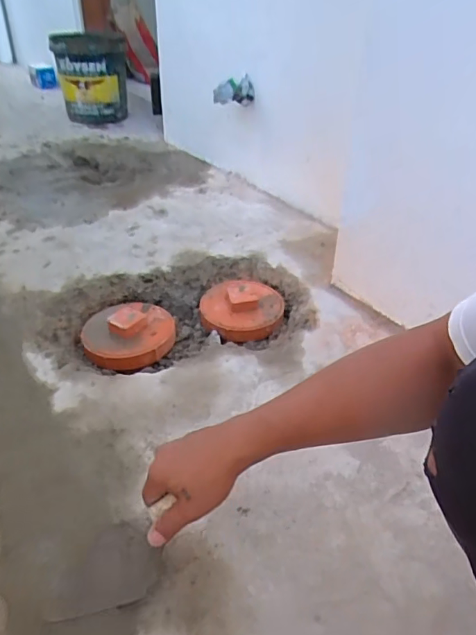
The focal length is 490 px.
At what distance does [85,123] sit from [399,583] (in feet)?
6.319

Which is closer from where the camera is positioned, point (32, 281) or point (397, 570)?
point (397, 570)

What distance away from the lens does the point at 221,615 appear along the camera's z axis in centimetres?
52.1

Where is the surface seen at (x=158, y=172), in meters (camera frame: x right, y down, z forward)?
(-0.245, -0.447, 1.499)

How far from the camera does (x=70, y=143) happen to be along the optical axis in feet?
5.796

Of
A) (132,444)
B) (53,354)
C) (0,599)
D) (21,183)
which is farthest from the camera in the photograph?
(21,183)

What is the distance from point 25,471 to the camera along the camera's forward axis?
2.176 feet

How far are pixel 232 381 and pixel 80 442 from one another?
0.824 ft

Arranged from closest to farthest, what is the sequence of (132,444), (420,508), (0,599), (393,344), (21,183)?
1. (393,344)
2. (0,599)
3. (420,508)
4. (132,444)
5. (21,183)

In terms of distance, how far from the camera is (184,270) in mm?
1087

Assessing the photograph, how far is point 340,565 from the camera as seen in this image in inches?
21.76

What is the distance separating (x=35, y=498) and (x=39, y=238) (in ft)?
2.414

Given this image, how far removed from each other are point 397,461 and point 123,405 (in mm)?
407

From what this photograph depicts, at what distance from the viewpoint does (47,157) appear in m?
1.652

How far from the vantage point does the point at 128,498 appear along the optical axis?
0.628 m

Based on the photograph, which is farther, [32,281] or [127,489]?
[32,281]

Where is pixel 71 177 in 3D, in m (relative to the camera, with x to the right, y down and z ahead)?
(-0.515, -0.434, 1.501)

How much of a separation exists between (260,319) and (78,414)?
1.300 feet

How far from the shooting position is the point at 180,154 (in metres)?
1.622

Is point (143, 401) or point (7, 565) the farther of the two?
point (143, 401)

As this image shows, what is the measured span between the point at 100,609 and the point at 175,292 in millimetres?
649

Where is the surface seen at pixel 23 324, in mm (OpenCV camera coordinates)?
(-409, 12, 932)

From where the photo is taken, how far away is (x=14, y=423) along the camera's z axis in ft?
2.380
